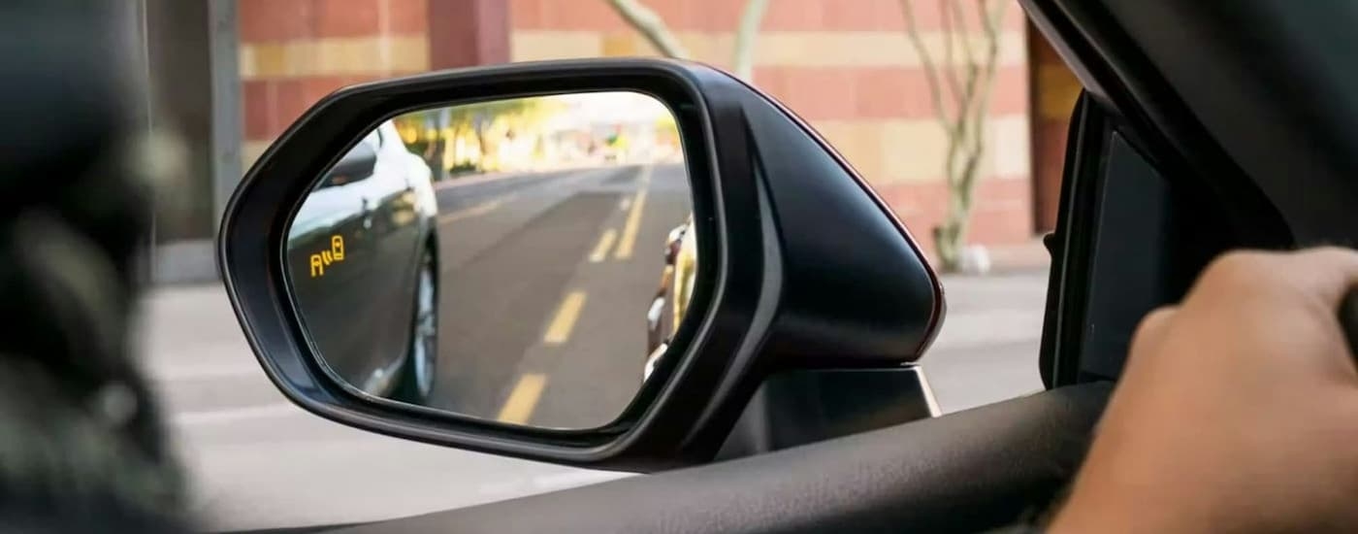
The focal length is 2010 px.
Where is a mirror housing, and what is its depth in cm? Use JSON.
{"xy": [744, 298], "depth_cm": 56.4}
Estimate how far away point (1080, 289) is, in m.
0.590
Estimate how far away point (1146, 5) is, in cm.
49.7
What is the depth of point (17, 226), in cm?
49.6
